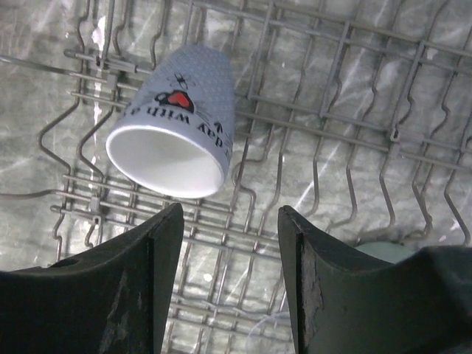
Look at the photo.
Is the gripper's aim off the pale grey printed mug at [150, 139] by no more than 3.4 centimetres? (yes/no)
No
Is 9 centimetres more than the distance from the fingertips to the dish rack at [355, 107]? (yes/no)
No
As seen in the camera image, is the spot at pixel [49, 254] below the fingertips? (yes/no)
Yes
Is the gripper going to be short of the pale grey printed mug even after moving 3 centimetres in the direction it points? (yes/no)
Yes
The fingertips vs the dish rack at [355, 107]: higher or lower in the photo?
Lower
